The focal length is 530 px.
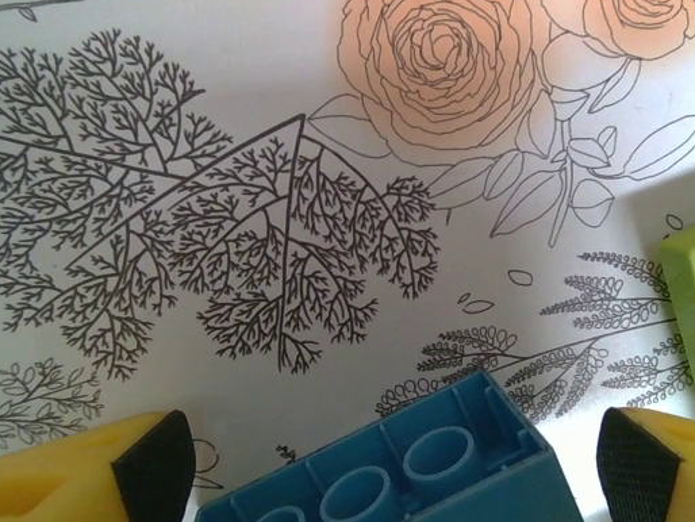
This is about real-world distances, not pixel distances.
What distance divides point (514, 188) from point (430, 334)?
0.033m

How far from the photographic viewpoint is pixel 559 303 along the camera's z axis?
10.5 cm

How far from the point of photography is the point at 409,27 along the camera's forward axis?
93mm

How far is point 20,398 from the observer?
0.100 m

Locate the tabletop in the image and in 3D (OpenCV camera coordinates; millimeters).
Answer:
(219, 119), at (-22, -25, 94)

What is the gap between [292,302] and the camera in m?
0.101

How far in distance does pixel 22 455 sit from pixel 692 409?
0.417ft

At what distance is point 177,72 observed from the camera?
0.092 meters

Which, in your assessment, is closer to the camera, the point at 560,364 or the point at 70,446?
the point at 70,446

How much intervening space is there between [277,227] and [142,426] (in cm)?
4.0

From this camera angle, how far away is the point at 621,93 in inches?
3.84

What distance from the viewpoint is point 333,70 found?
9.3 cm

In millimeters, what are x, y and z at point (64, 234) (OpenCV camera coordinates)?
(-50, -5, 96)

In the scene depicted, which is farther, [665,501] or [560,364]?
[560,364]

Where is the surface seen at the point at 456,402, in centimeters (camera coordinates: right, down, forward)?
(2.0, 2.6, 9.7)

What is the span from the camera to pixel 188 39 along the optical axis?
0.091 metres
